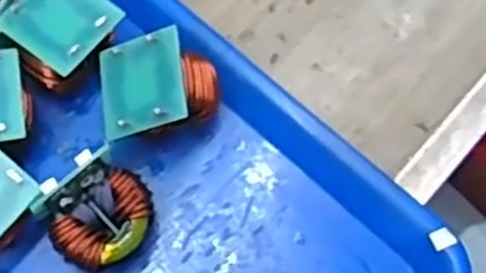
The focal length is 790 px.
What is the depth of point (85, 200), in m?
0.347
